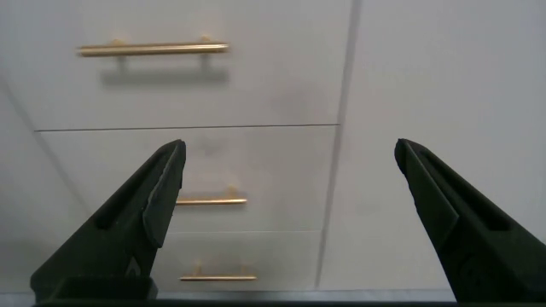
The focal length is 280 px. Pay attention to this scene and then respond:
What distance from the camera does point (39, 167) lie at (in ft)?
1.37

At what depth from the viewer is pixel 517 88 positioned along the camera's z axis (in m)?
0.35

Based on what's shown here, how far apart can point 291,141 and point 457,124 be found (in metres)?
0.23

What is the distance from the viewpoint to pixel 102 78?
326 mm

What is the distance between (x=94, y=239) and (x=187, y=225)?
46.8cm

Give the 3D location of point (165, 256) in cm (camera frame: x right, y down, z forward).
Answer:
(-22.7, 22.3, 59.6)

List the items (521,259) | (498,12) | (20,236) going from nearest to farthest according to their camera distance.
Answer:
(521,259), (498,12), (20,236)

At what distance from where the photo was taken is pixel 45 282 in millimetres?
62

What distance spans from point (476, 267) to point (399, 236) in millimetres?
543

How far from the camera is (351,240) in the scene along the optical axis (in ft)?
1.85

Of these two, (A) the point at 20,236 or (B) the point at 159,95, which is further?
(A) the point at 20,236

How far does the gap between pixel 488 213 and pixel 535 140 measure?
1.507 feet

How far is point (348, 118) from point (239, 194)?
21.4cm

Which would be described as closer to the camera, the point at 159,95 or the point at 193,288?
the point at 159,95

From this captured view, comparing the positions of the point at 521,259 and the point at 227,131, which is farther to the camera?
the point at 227,131

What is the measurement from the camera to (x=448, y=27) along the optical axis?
0.977 feet

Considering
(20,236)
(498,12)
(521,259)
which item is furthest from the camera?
(20,236)

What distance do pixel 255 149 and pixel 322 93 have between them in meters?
0.12

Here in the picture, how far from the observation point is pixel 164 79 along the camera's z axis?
330 mm

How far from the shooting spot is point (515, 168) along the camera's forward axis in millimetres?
442

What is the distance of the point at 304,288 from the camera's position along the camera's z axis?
70.2cm

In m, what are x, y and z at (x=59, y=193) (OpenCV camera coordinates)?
(-0.350, 0.067, 0.457)

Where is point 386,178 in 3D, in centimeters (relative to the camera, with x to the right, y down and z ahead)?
(18.7, 4.2, 44.9)
